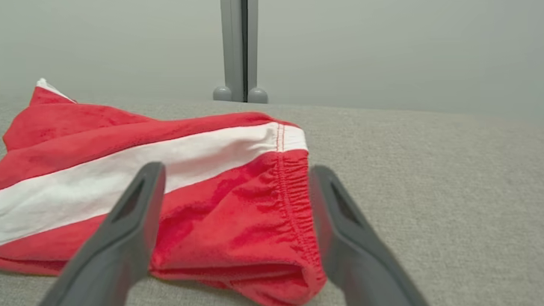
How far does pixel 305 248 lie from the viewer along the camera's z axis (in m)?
0.18

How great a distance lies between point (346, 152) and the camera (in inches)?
13.34

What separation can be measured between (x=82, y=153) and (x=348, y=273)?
0.19 metres

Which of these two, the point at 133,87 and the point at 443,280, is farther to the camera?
the point at 133,87

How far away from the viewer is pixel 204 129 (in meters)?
0.22

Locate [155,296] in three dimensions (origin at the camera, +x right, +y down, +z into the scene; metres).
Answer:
(-0.068, 0.084, 0.209)

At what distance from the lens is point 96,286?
2.58 inches

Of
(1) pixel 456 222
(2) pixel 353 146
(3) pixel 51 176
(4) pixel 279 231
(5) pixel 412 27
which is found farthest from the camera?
(5) pixel 412 27

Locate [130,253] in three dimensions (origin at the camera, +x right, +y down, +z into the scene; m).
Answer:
(-0.031, 0.022, 0.077)

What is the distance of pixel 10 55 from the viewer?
0.72 m

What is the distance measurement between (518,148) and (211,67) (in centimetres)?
51.0

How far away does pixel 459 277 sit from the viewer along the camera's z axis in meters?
0.23

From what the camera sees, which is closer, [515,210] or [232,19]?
[515,210]

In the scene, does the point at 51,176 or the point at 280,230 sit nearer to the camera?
the point at 280,230

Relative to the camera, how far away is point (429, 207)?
282mm

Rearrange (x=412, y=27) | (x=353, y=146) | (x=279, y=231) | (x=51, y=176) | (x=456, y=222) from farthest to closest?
(x=412, y=27), (x=353, y=146), (x=456, y=222), (x=51, y=176), (x=279, y=231)

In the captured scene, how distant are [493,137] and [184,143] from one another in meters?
0.31

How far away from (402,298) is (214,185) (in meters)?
0.16

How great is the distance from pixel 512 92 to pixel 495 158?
398 millimetres

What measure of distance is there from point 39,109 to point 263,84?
476mm

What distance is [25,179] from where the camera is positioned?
21.2 centimetres

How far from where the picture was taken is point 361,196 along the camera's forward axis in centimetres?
28.7

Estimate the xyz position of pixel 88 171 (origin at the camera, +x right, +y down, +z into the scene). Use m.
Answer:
(-0.112, 0.011, 0.214)
